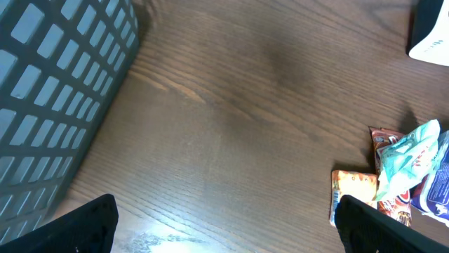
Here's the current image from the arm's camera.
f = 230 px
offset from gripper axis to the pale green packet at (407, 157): 23 centimeters to the right, 9 centimeters down.
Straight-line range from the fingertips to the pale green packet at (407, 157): 30 centimeters.
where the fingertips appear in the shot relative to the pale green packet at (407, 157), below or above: Below.
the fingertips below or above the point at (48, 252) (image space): Above.
